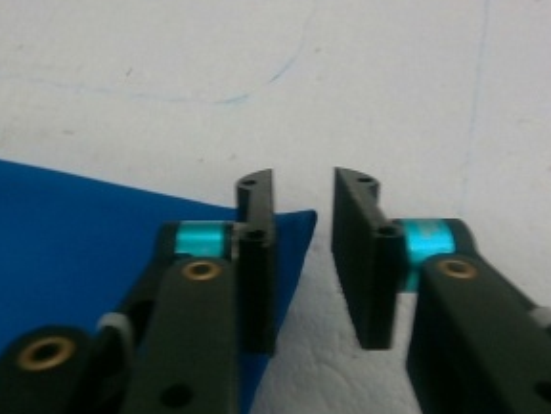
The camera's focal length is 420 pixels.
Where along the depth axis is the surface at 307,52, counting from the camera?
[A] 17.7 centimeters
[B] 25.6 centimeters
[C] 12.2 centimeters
[A]
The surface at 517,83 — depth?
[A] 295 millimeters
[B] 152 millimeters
[B]
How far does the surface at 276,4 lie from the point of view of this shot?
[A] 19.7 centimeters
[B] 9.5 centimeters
[A]
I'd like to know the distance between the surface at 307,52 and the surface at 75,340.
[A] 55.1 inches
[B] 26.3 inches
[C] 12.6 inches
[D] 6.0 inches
[D]
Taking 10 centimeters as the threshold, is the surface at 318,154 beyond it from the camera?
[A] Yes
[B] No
[A]
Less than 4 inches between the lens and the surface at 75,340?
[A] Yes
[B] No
[A]
